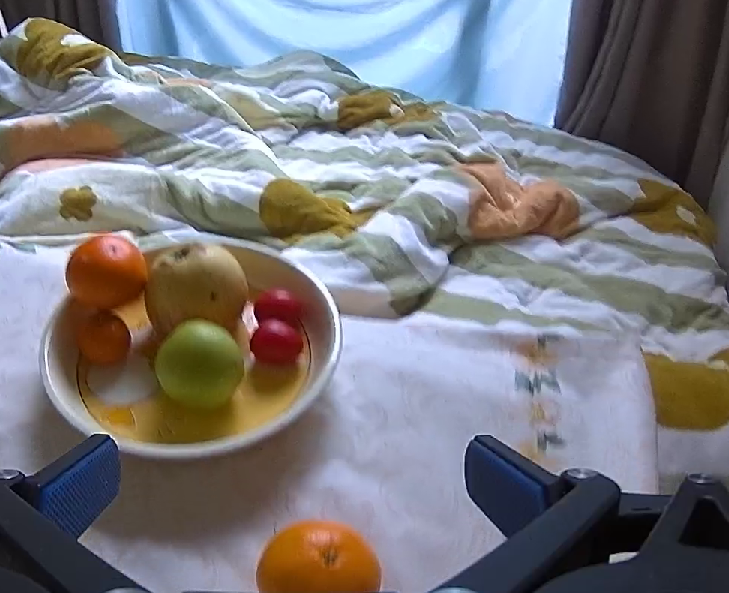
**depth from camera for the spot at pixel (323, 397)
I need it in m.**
0.36 m.

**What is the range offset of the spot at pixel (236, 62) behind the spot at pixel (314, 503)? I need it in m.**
1.24 m.

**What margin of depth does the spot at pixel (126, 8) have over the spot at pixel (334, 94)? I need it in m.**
0.25 m.

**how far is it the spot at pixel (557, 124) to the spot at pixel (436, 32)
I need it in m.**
0.40 m.

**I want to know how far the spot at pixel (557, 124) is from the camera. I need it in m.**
1.39 m.

